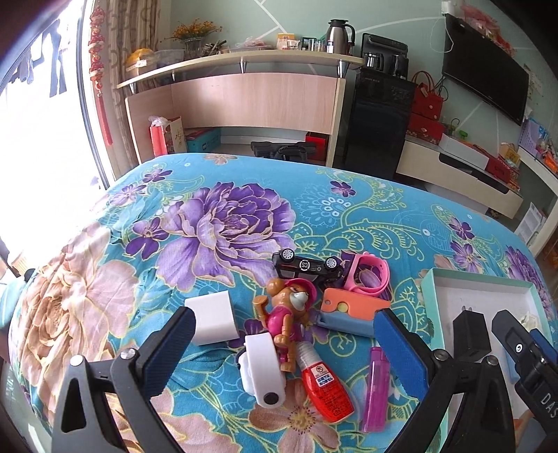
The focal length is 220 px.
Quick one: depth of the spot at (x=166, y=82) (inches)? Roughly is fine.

Looks like 43 in.

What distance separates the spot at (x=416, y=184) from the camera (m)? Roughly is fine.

Around 1.26 m.

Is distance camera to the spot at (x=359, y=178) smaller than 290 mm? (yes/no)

No

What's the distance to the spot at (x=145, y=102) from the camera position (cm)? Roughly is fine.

Somewhere near 94 cm.

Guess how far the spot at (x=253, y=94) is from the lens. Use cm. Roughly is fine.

Close to 113 cm.

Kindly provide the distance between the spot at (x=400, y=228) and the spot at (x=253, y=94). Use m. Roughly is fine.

Around 1.32 m, point to point.

